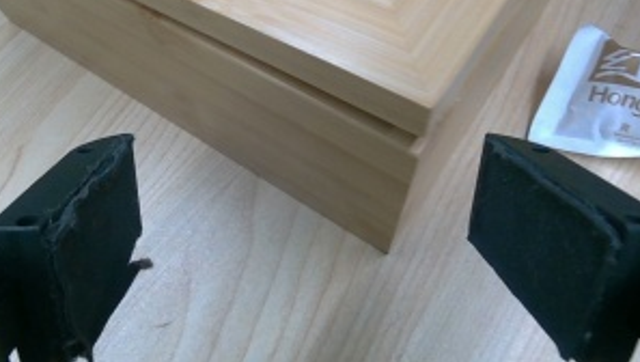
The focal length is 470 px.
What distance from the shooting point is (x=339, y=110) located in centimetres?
11.2

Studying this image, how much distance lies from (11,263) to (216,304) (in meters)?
0.111

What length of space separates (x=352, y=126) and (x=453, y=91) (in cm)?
2.5

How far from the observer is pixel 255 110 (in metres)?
0.138

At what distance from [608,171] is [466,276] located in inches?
2.72

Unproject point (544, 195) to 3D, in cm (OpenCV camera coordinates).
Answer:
(3.2, 0.2, 7.1)

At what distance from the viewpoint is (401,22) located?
0.332 ft

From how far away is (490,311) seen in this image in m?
0.164

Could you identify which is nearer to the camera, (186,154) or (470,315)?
(470,315)

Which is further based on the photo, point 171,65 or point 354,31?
point 171,65

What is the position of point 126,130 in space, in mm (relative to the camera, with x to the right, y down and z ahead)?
(-86, -23, 200)

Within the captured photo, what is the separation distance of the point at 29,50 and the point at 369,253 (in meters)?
0.197

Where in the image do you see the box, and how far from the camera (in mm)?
[270, 100], 127 mm

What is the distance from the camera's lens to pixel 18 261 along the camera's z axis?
0.201 feet

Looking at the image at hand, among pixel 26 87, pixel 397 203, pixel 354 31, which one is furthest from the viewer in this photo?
pixel 26 87

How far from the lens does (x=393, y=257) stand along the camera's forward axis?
0.173m

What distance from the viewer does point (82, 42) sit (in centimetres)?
18.4

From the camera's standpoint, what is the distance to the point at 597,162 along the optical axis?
0.186m
